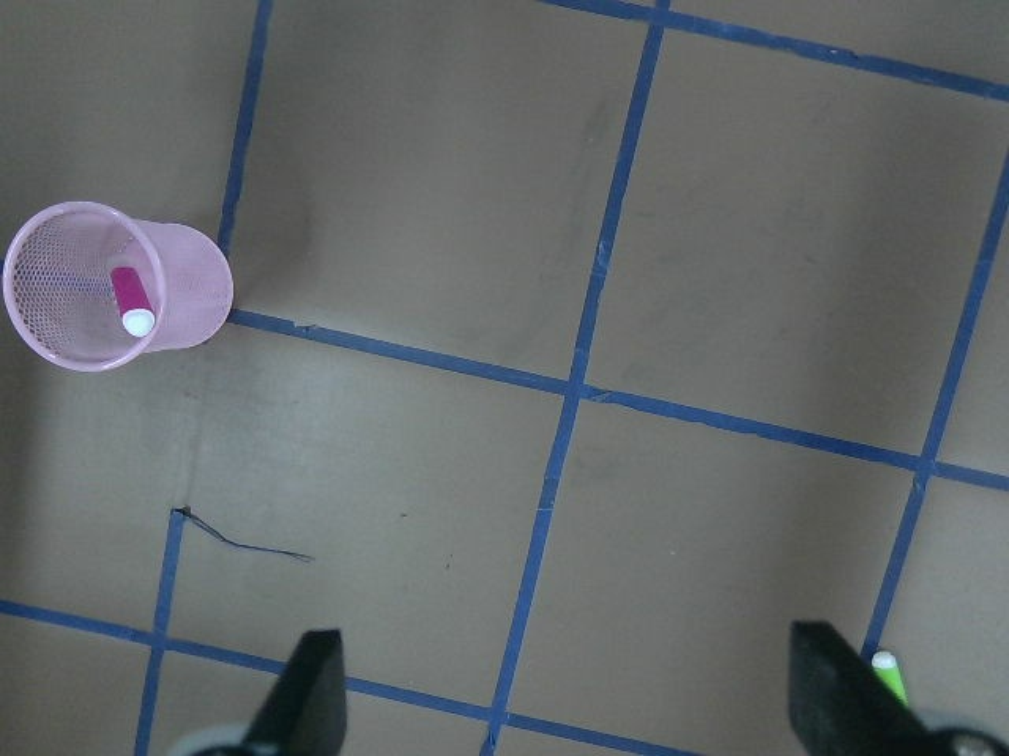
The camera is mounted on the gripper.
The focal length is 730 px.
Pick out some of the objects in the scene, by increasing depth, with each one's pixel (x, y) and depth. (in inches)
- pink marker: [137, 315]; 14.6 in
- pink mesh cup: [59, 293]; 16.8 in

